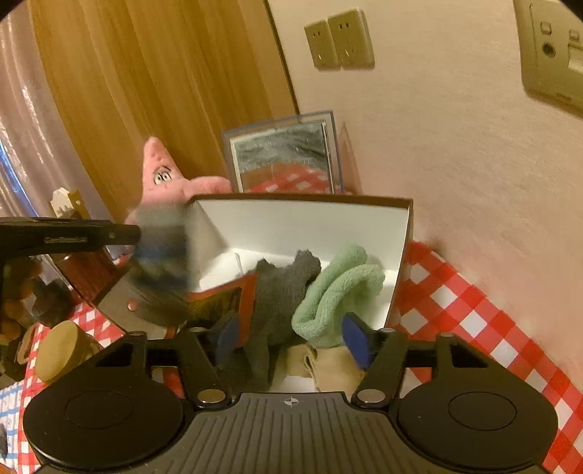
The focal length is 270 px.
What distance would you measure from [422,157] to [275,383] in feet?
1.070

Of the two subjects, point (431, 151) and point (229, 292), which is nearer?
point (431, 151)

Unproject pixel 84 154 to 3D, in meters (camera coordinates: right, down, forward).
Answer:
(-0.450, -0.215, 0.443)

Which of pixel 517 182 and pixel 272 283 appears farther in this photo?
pixel 272 283

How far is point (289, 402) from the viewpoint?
0.056 metres

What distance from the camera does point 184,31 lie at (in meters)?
0.389

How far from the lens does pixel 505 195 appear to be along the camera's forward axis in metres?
0.206

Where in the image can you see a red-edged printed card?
(222,295)

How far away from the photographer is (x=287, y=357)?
293mm

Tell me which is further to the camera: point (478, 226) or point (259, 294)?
point (259, 294)

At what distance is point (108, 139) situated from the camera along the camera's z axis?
451mm

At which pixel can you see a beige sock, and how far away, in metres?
(328, 365), 0.258 metres

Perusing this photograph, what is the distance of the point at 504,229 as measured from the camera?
8.78 inches

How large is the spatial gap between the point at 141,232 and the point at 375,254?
26.6 cm

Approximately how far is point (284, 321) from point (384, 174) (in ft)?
0.927

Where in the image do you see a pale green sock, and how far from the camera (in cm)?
[339,288], 25.4 cm

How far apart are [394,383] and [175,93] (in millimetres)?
606

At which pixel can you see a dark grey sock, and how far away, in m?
(281, 288), 0.323 m

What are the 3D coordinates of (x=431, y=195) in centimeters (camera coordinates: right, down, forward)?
(18.7, -7.6, 32.3)

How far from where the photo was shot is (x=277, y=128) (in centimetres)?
45.8

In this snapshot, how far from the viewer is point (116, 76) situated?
385 mm
